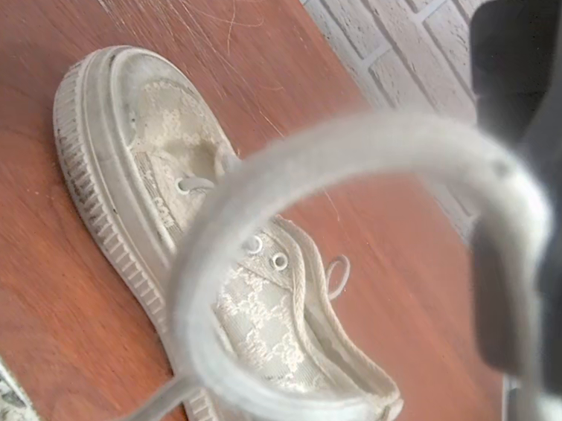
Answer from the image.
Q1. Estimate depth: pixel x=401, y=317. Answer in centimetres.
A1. 44.5 cm

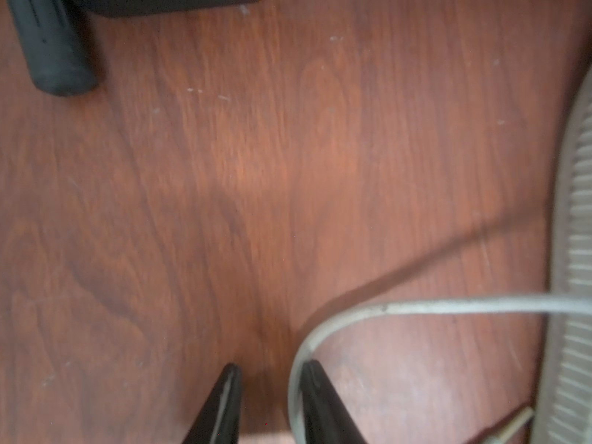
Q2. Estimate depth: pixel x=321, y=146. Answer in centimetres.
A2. 10.2 cm

